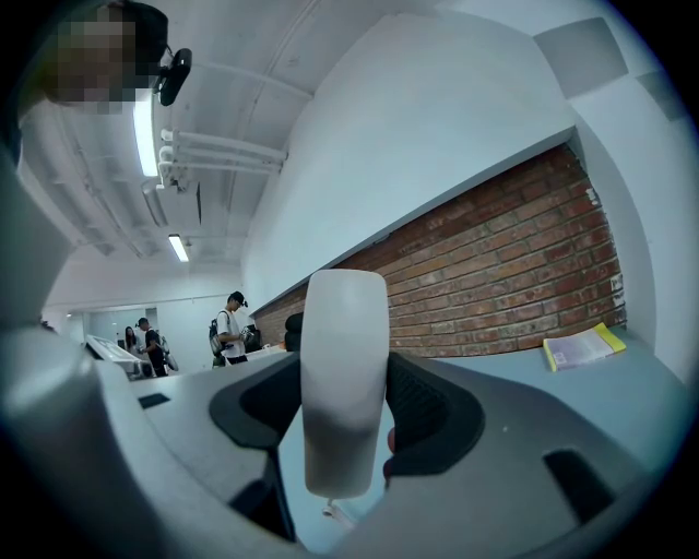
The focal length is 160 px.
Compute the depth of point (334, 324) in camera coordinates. It's about 0.09 m away.
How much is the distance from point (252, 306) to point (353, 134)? About 3.54 m apart.
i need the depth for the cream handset The camera is 0.08 m from the cream handset.
